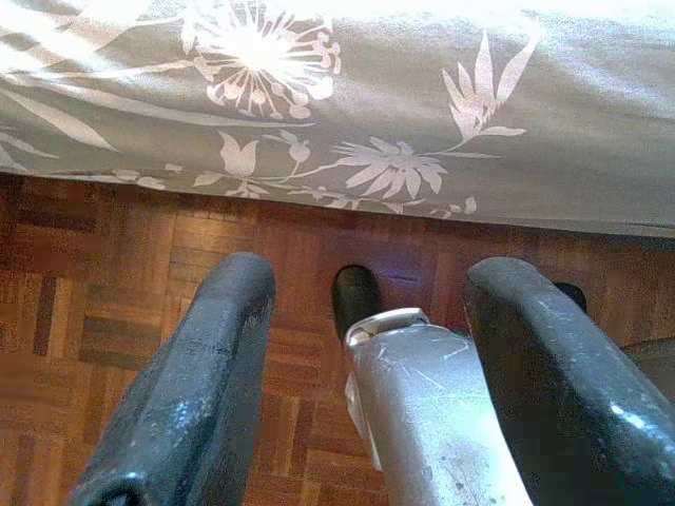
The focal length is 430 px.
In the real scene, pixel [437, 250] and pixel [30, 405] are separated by 27.8 inches, point to point.
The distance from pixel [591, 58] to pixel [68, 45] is 11.9 inches.
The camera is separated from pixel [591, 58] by 8.9 inches.
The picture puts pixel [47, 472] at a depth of 26.9 inches.
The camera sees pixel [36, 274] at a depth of 27.0 inches.
